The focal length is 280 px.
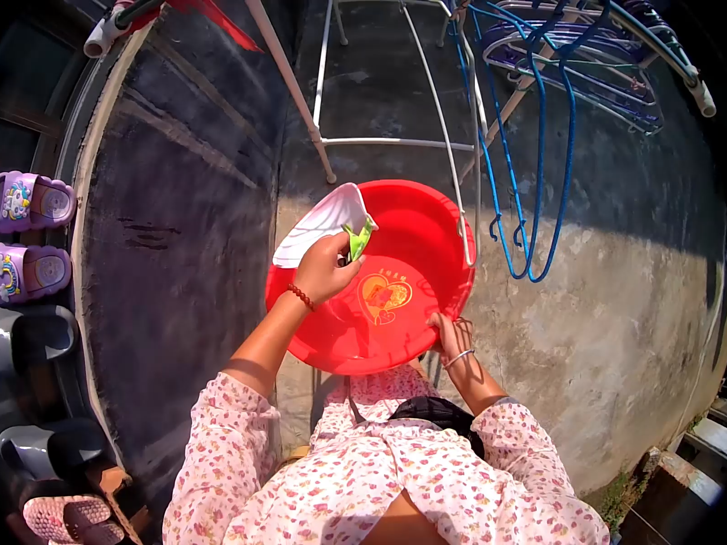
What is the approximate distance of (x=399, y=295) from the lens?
2.556 feet

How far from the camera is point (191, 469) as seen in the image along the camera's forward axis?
194mm

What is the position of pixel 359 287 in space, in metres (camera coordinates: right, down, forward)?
(-0.013, 0.044, 0.842)

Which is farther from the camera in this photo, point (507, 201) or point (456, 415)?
point (507, 201)

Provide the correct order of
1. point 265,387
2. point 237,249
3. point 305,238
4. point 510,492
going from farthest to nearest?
point 237,249 > point 305,238 > point 265,387 > point 510,492

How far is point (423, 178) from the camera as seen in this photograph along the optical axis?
1.343 m

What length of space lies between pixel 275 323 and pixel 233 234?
2.222 feet

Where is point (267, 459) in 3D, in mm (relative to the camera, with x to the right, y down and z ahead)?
(-145, 288, 343)

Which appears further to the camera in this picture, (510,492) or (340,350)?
(340,350)

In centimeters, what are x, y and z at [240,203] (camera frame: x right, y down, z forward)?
(-45.2, -25.5, 94.6)

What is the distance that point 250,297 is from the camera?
109.2 cm

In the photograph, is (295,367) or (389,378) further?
(295,367)

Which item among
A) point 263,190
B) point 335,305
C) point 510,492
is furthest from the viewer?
point 263,190

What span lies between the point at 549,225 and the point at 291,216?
1433mm

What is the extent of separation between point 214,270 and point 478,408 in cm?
80.3

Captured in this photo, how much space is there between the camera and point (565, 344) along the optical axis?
4.304ft

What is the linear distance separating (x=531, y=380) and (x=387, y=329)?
1.207 m

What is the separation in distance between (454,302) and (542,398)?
1457 mm

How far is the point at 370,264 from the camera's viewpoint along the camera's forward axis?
868 millimetres

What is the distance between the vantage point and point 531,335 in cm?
133.2

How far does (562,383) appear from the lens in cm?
132.9

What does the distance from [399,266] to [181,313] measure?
63.7 centimetres

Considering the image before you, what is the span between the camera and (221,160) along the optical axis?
76.7 centimetres
